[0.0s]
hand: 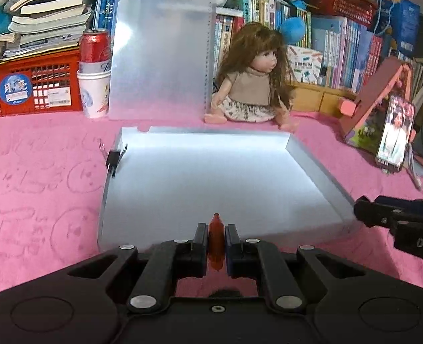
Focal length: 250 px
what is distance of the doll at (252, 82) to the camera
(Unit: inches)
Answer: About 20.6 inches.
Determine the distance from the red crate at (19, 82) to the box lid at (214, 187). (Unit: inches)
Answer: About 20.5 inches.
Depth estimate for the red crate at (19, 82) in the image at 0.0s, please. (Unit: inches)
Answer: About 16.9 inches.
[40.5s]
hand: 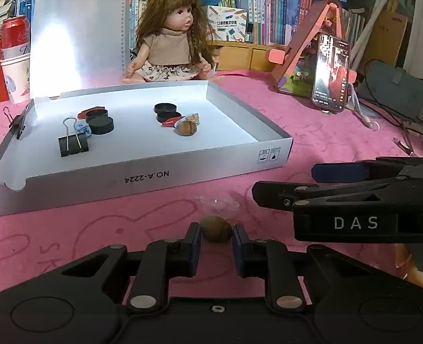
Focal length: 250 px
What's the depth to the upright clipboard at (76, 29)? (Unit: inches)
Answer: About 16.0 inches.
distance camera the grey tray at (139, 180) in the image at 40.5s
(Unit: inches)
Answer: About 7.8 inches.
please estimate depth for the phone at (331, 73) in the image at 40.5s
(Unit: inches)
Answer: About 17.6 inches.
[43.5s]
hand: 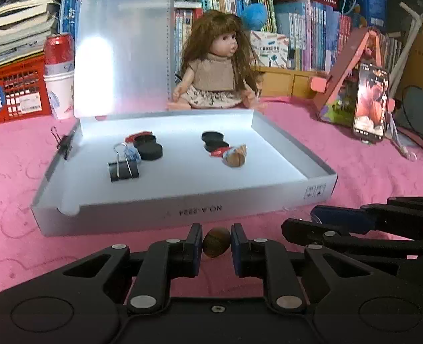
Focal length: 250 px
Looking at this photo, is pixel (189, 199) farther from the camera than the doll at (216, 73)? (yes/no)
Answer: No.
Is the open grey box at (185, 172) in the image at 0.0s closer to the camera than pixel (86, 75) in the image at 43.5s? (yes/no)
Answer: Yes.
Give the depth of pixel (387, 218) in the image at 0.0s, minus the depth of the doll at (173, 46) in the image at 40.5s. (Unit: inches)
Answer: -12.6 inches.
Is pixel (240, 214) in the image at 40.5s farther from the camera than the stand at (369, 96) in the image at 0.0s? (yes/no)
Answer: No.
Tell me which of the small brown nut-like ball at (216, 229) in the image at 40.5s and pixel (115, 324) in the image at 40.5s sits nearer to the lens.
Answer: Pixel (115, 324) in the image at 40.5s.
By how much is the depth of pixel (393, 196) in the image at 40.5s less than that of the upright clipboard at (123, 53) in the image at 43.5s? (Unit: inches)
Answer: 14.9 inches.
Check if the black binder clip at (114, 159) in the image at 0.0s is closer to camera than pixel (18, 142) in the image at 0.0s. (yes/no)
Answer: Yes.
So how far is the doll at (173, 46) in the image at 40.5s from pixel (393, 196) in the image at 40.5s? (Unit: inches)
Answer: About 20.2 inches.
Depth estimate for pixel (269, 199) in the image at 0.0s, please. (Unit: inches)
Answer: About 12.7 inches.
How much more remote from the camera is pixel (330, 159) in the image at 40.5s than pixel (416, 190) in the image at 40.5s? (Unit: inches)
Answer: About 8.1 inches.
